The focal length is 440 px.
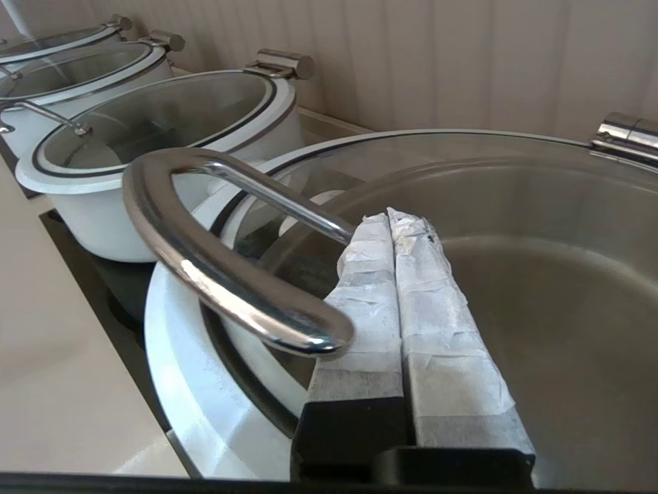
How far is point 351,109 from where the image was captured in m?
0.653

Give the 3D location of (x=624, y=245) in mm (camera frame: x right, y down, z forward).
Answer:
(198, -1, 280)

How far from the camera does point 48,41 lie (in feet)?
3.642

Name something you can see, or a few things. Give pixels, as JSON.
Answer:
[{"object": "curved steel handle", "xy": [216, 254]}]

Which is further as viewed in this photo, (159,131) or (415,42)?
(159,131)

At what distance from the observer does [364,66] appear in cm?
59.0

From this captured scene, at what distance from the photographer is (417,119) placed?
554 mm

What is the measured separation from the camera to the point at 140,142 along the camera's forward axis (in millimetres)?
623

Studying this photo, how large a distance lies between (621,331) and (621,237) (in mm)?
65

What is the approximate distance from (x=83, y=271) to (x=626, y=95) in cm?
59.1

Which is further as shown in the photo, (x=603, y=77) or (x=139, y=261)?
(x=139, y=261)

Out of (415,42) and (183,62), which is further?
(183,62)

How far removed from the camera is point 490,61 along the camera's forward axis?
439 mm

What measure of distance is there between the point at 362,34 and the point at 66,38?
0.908 meters

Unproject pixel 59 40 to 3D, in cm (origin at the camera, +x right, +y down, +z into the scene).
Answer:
(-65.5, -50.5, 110.6)

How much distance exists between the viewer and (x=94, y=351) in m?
0.425

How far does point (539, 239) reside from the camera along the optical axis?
0.317 m

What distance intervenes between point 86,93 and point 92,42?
412mm
